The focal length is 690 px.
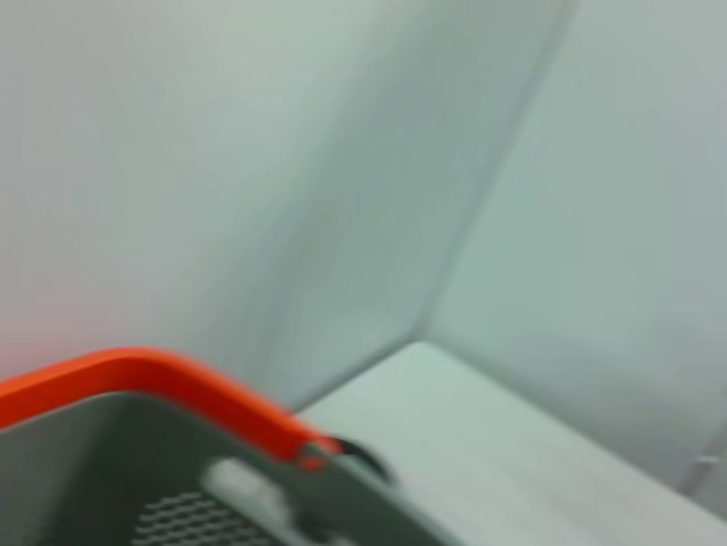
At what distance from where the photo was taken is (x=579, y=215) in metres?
0.787

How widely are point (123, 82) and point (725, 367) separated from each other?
700 millimetres

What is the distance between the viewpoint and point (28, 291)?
1.117ft

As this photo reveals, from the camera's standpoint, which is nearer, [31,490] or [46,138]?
[46,138]

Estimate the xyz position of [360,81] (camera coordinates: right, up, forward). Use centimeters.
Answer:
(0.3, 13.9, 49.1)

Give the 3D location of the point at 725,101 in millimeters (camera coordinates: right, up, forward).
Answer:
(366, 175, 693)

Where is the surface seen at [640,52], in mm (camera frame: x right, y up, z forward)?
(289, 230, 714)

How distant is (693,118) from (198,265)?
0.539 metres

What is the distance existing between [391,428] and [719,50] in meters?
0.497

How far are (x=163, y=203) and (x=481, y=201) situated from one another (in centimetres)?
51.6

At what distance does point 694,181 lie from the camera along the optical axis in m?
0.725

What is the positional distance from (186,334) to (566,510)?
0.440 metres

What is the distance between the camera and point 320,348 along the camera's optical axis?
0.678 metres

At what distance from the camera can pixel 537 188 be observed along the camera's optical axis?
0.799 metres

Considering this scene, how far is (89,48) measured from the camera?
29.9 centimetres

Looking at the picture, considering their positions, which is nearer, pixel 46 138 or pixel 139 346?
pixel 46 138

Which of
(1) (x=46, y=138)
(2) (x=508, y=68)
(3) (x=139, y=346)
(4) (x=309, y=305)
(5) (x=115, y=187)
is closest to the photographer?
(1) (x=46, y=138)

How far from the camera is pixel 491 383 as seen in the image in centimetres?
86.9

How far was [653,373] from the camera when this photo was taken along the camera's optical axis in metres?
0.800

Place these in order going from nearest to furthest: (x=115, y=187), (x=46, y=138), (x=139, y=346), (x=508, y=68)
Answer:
(x=46, y=138)
(x=115, y=187)
(x=139, y=346)
(x=508, y=68)

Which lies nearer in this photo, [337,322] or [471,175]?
[337,322]

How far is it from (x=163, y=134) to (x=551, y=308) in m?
0.590

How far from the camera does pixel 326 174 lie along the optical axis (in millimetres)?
517
